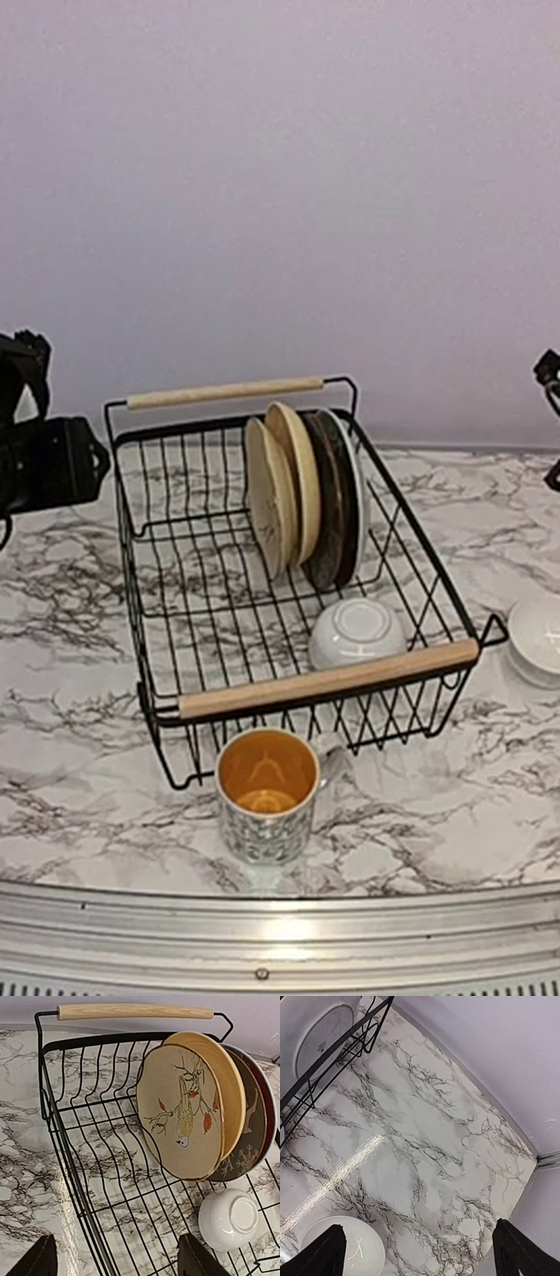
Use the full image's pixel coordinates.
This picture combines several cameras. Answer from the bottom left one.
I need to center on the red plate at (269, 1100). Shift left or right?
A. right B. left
A
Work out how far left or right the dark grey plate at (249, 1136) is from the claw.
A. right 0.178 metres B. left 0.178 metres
A
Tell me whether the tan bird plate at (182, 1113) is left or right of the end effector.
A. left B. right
B
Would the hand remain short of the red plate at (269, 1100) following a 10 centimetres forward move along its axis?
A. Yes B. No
A
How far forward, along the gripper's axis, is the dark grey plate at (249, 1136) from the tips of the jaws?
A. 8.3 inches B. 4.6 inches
A
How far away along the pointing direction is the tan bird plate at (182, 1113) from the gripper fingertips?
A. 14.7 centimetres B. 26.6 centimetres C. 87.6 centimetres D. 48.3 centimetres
B
